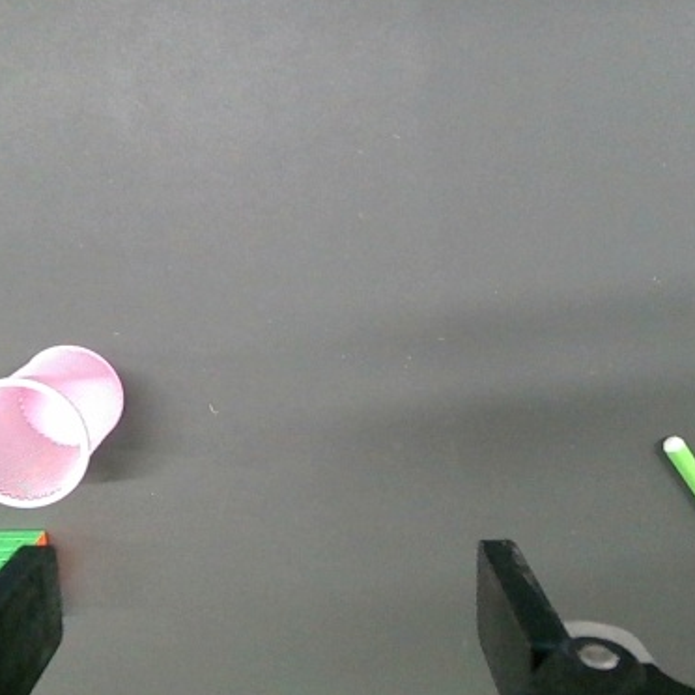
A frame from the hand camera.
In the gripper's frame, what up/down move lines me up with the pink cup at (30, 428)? 5.8 centimeters down
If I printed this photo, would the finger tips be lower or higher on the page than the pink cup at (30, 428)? lower
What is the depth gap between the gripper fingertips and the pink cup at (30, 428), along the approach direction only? approx. 38.5 centimeters
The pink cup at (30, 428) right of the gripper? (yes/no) no
